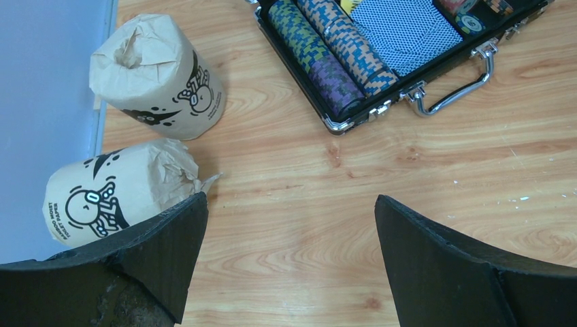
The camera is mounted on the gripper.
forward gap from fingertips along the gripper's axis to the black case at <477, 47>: 23.1 centimeters
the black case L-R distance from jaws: right 20.8 centimeters
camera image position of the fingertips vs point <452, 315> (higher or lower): higher
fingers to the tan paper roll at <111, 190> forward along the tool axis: 7.6 centimeters
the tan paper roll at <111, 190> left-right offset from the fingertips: left 17.2 centimeters
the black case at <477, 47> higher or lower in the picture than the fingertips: higher
